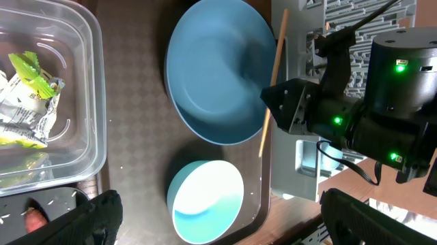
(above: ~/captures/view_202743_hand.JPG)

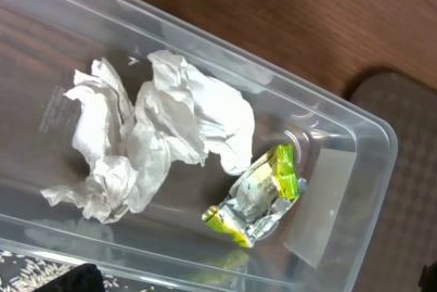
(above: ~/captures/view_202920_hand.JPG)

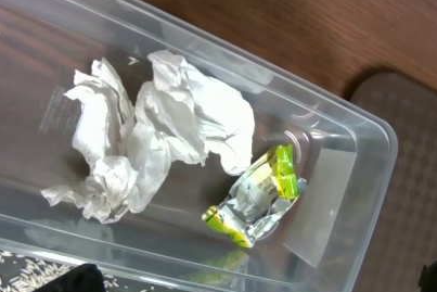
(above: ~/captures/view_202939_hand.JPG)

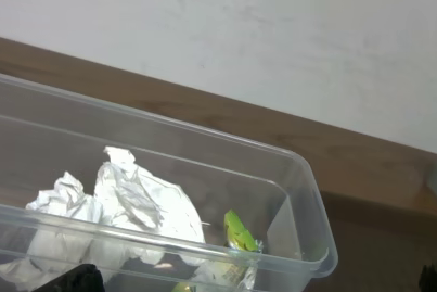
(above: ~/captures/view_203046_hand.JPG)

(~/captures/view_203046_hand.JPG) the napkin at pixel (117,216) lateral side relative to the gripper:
left
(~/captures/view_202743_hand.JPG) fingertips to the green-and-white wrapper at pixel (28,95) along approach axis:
129 mm
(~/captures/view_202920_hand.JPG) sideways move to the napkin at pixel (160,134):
62 mm to the left
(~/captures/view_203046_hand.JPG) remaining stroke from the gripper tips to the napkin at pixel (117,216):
135 mm
